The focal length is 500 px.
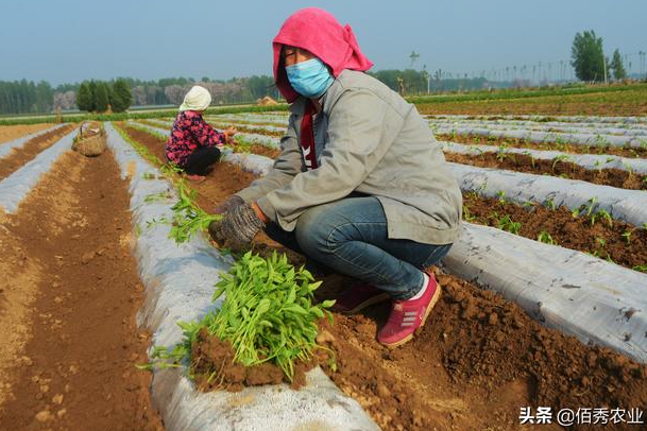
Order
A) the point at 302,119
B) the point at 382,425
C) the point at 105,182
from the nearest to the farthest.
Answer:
the point at 382,425 < the point at 302,119 < the point at 105,182

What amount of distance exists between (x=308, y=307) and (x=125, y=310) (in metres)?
1.49

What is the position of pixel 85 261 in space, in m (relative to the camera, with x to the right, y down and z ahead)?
(-1.84, 0.36, 3.87)

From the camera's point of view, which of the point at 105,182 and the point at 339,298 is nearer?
the point at 339,298

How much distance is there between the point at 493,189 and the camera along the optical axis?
14.5 feet

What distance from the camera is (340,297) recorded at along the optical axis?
2.82 metres

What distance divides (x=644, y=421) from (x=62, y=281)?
352cm

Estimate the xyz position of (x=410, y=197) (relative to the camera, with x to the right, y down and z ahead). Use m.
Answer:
(0.39, -0.08, 2.23)

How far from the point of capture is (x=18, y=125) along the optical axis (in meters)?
34.0

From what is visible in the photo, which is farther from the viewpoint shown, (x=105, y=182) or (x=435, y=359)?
(x=105, y=182)

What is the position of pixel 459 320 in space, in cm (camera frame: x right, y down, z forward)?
(69, 53, 254)

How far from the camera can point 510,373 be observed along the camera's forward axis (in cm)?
217

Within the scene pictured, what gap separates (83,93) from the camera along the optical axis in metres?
55.2

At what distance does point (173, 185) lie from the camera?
5.96 meters

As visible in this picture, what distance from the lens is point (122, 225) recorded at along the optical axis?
4647 millimetres

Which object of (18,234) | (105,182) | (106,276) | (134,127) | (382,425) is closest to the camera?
(382,425)

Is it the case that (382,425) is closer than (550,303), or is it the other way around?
(382,425)

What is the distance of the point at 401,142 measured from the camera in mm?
2264

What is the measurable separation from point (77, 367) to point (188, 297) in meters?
0.60

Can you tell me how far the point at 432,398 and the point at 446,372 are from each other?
0.22 m

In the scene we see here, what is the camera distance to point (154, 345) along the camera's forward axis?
88.4 inches

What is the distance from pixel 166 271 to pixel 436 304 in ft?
5.08

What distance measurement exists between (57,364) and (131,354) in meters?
0.41
